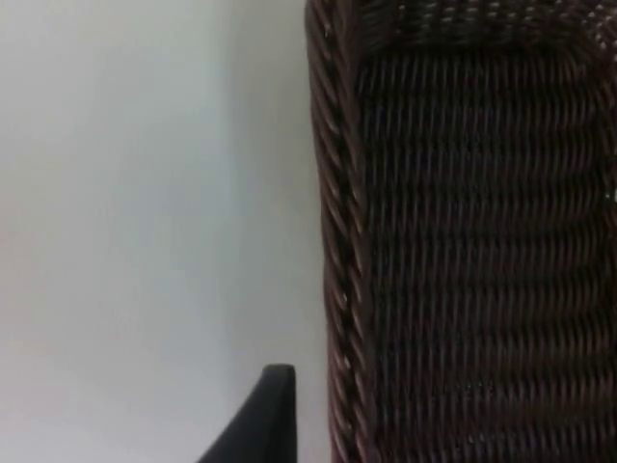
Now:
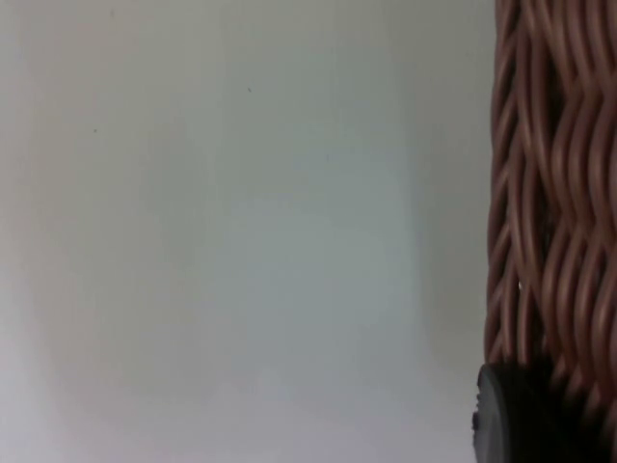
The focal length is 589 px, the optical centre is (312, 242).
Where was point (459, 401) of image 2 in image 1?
out of view
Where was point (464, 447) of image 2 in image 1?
out of view
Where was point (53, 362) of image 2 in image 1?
out of view
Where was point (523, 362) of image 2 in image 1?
on the gripper
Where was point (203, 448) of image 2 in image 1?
out of view
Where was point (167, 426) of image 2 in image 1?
out of view
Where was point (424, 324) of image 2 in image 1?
out of view
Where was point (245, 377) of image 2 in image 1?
out of view
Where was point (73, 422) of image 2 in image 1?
out of view
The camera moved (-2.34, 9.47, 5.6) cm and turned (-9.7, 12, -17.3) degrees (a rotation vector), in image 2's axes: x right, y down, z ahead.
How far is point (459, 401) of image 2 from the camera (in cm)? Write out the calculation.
In image 1: out of view, so can't triangulate
Depth by eye: about 30.2 cm
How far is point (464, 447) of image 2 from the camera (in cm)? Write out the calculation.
In image 1: out of view, so can't triangulate
Depth by eye: about 30.8 cm
